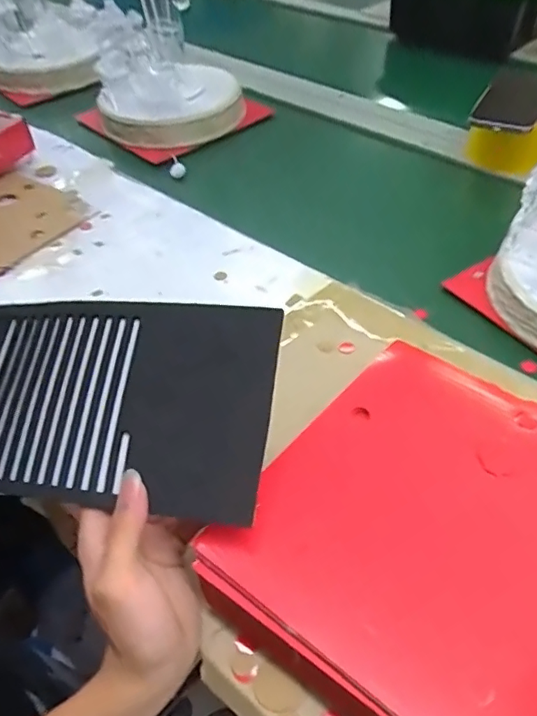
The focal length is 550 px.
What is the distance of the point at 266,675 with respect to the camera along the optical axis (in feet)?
0.991

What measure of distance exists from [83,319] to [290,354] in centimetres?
19.5

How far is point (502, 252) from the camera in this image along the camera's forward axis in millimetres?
539

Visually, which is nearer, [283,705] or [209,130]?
[283,705]

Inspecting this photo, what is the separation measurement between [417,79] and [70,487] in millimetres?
1092

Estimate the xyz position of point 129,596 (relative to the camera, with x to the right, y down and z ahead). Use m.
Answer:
(-0.071, 0.123, 0.270)

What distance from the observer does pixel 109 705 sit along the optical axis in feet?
0.891

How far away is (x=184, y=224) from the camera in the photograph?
2.083 ft

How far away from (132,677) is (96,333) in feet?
0.653

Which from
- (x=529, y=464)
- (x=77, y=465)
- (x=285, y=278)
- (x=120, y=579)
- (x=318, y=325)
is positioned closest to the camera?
(x=120, y=579)

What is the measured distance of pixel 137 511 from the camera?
29.4 centimetres

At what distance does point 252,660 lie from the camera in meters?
0.308

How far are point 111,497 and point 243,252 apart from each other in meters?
0.367

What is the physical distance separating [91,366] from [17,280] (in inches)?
13.71

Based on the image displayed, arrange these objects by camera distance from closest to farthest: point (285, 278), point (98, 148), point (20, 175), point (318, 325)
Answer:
point (318, 325) → point (285, 278) → point (20, 175) → point (98, 148)

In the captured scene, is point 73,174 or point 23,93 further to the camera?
point 23,93

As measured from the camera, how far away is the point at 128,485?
0.984 ft

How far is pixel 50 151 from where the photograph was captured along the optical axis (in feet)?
2.599

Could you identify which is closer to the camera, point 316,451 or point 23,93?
point 316,451

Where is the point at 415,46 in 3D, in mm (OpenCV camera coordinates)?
(278, -575, 1084)

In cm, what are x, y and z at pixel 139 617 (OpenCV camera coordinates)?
(-6.6, 13.3, 26.8)

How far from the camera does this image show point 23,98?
1.102m

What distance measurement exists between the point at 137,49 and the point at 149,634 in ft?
2.901
